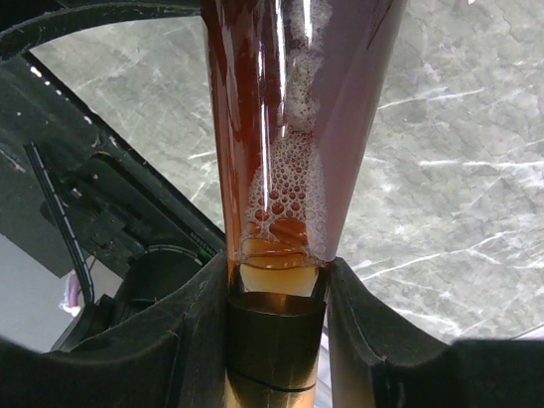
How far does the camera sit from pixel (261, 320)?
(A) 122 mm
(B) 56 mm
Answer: A
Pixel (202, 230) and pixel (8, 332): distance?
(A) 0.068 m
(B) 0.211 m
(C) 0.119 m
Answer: B
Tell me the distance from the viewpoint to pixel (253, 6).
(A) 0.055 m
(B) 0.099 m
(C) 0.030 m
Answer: B
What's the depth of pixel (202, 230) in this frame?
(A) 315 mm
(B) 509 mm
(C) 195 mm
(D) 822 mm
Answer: A
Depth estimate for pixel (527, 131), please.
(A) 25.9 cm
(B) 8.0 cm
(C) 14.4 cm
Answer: A
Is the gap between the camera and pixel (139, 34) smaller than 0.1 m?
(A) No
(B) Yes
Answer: A
